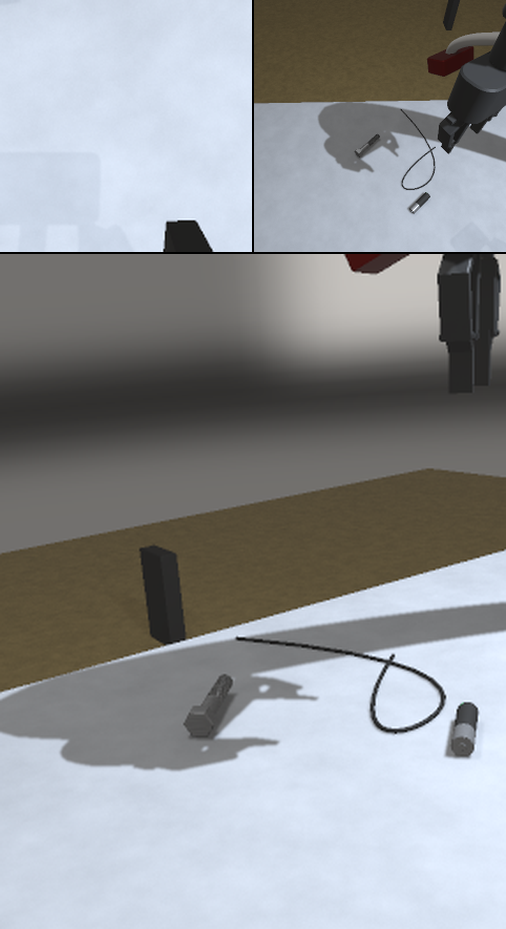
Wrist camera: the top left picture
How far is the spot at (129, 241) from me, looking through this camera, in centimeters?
45 centimeters
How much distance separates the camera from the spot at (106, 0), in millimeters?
383 millimeters
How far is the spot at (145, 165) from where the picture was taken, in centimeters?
43 centimeters
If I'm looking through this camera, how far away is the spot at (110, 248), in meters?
0.45 meters
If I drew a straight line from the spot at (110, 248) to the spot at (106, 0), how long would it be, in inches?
7 inches
